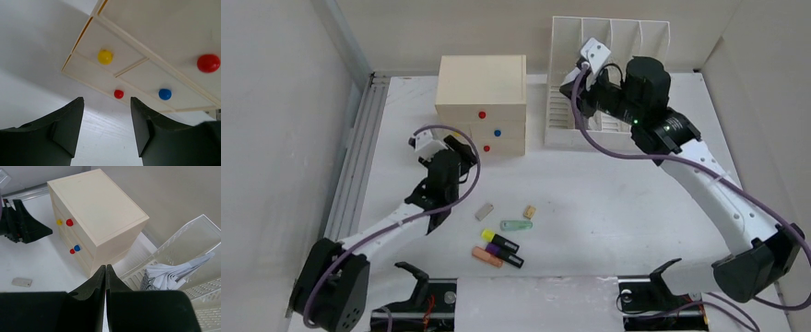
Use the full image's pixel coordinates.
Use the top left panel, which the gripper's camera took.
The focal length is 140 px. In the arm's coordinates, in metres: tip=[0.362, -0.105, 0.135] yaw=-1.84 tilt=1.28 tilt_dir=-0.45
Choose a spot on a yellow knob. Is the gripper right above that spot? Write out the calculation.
Yellow knob: at (105, 57)
Spot straight below the gripper: (74, 113)
Error right in the image ≈ -0.002 m
Error up in the image ≈ 0.051 m
Image right, in the arm's axes = (cos(yaw), sin(yaw)) = (cos(-1.84), sin(-1.84)) = (-0.266, -0.964)
Image up, in the arm's axes = (-sin(yaw), cos(yaw)) = (0.964, -0.266)
Move = error right * image right + error up * image up = -0.002 * (-0.266, -0.964) + 0.051 * (0.964, -0.266) = (0.050, -0.012) m
New position = tip + move = (0.362, -0.105) + (0.050, -0.012) = (0.412, -0.117) m
Distance to move = sqrt(0.050^2 + (-0.012)^2) = 0.051 m
Lined up (within 0.02 m)? 0.051 >= 0.02, so no
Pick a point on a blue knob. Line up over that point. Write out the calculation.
Blue knob: at (164, 93)
Spot straight below the gripper: (74, 113)
Error right in the image ≈ 0.102 m
Error up in the image ≈ 0.021 m
Image right, in the arm's axes = (cos(yaw), sin(yaw)) = (cos(-1.84), sin(-1.84)) = (-0.266, -0.964)
Image up, in the arm's axes = (-sin(yaw), cos(yaw)) = (0.964, -0.266)
Move = error right * image right + error up * image up = 0.102 * (-0.266, -0.964) + 0.021 * (0.964, -0.266) = (-0.007, -0.104) m
New position = tip + move = (0.362, -0.105) + (-0.007, -0.104) = (0.355, -0.209) m
Distance to move = sqrt((-0.007)^2 + (-0.104)^2) = 0.104 m
Already lined up (within 0.02 m)? 0.104 >= 0.02, so no
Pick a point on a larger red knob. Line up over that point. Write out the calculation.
Larger red knob: at (208, 63)
Spot straight below the gripper: (74, 113)
Error right in the image ≈ 0.067 m
Error up in the image ≈ 0.027 m
Image right, in the arm's axes = (cos(yaw), sin(yaw)) = (cos(-1.84), sin(-1.84)) = (-0.266, -0.964)
Image up, in the arm's axes = (-sin(yaw), cos(yaw)) = (0.964, -0.266)
Move = error right * image right + error up * image up = 0.067 * (-0.266, -0.964) + 0.027 * (0.964, -0.266) = (0.008, -0.072) m
New position = tip + move = (0.362, -0.105) + (0.008, -0.072) = (0.370, -0.177) m
Distance to move = sqrt(0.008^2 + (-0.072)^2) = 0.072 m
Already lined up (within 0.02 m)? 0.072 >= 0.02, so no
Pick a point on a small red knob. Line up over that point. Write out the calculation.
Small red knob: at (119, 93)
Spot straight below the gripper: (74, 113)
Error right in the image ≈ 0.070 m
Error up in the image ≈ 0.036 m
Image right, in the arm's axes = (cos(yaw), sin(yaw)) = (cos(-1.84), sin(-1.84)) = (-0.266, -0.964)
Image up, in the arm's axes = (-sin(yaw), cos(yaw)) = (0.964, -0.266)
Move = error right * image right + error up * image up = 0.070 * (-0.266, -0.964) + 0.036 * (0.964, -0.266) = (0.016, -0.077) m
New position = tip + move = (0.362, -0.105) + (0.016, -0.077) = (0.378, -0.182) m
Distance to move = sqrt(0.016^2 + (-0.077)^2) = 0.079 m
Already lined up (within 0.02 m)? 0.079 >= 0.02, so no
